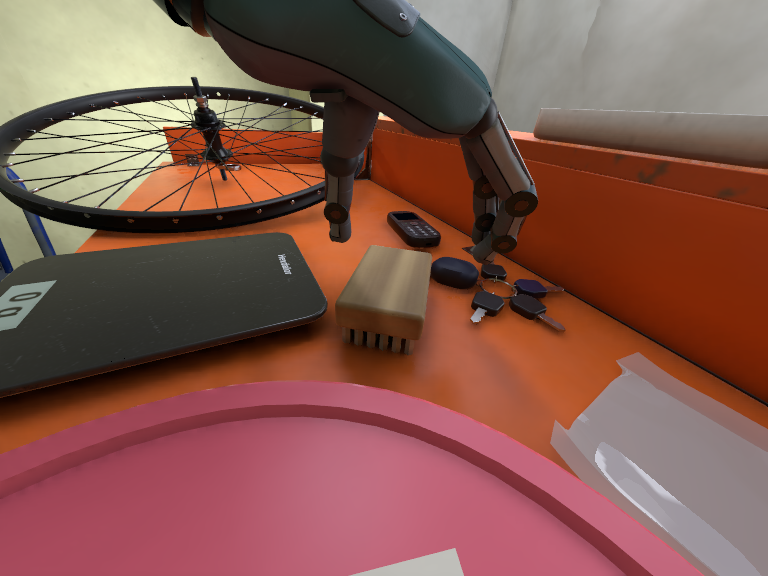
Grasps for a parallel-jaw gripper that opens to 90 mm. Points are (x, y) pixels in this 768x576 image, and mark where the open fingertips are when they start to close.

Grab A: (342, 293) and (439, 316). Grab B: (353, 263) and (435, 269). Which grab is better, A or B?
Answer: A

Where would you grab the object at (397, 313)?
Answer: [[329, 318], [437, 305]]

